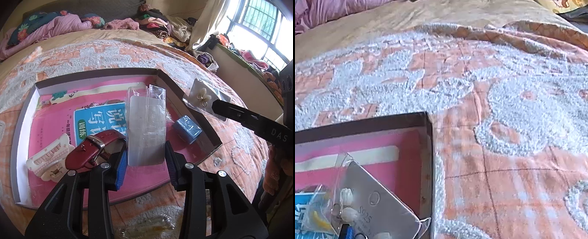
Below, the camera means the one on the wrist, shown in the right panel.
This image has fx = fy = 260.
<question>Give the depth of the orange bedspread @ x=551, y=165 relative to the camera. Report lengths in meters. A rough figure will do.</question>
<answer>Approximately 0.24 meters</answer>
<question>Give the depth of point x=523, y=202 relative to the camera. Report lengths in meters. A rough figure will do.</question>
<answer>Approximately 0.21 meters</answer>
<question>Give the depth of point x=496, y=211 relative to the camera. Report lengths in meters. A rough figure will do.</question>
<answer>Approximately 0.21 meters</answer>
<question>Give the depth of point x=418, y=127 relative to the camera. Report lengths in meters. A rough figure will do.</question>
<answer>Approximately 0.29 meters</answer>
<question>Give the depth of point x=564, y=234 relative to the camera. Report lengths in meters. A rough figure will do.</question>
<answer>Approximately 0.18 meters</answer>
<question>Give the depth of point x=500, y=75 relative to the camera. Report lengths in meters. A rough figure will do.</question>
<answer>Approximately 0.42 meters</answer>
